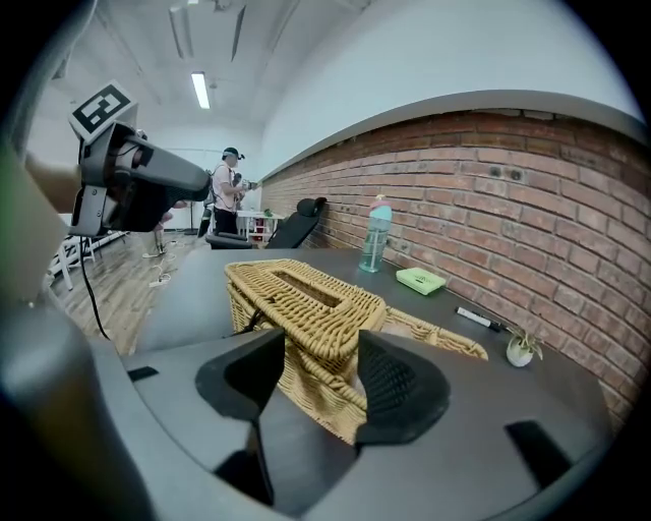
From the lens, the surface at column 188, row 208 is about 3057 millimetres away.
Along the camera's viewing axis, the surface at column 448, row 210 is 468 millimetres out.
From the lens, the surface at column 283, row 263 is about 235 millimetres away.
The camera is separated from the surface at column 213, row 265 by 407 millimetres.
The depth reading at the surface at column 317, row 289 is 184 millimetres.
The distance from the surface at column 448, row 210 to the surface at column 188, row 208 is 4803 millimetres.
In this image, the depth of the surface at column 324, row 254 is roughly 673 millimetres.
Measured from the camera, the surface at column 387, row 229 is 502 millimetres away.
